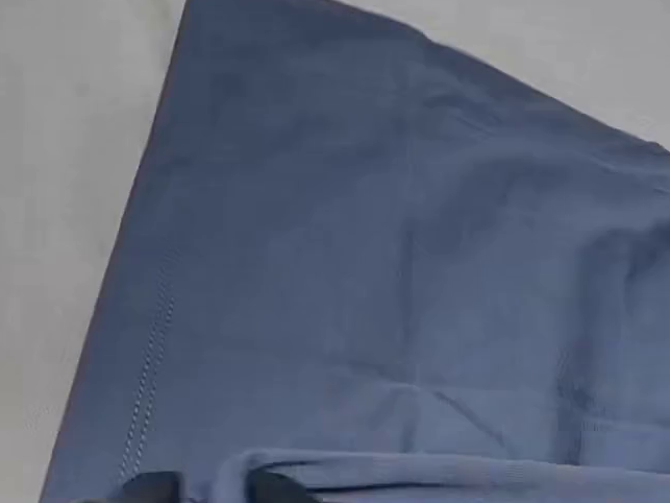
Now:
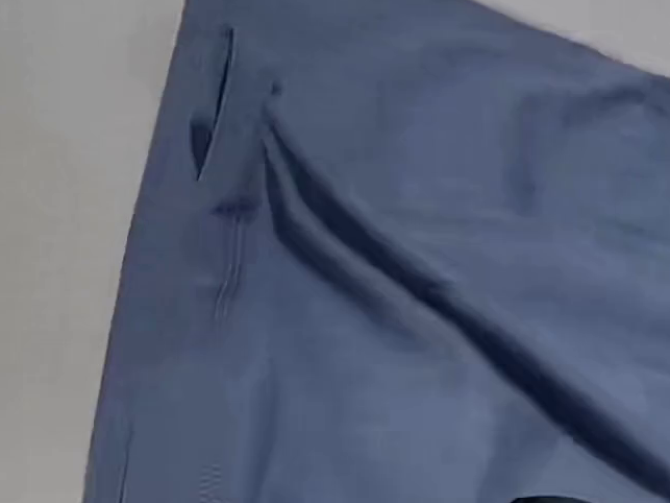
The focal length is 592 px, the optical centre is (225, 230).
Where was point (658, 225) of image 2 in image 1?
out of view
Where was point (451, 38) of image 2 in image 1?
[497, 141]
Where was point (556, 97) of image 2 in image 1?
[616, 223]
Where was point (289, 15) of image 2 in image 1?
[294, 113]
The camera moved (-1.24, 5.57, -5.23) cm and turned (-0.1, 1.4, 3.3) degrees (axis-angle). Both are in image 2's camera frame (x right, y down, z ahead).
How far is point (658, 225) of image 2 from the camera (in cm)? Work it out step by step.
In image 1: out of view, so can't triangulate
Depth by eye ~ 23.1 cm
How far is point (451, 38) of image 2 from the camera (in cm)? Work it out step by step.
In image 1: (497, 141)
Lens distortion: too large to triangulate
Depth by eye ~ 28.1 cm
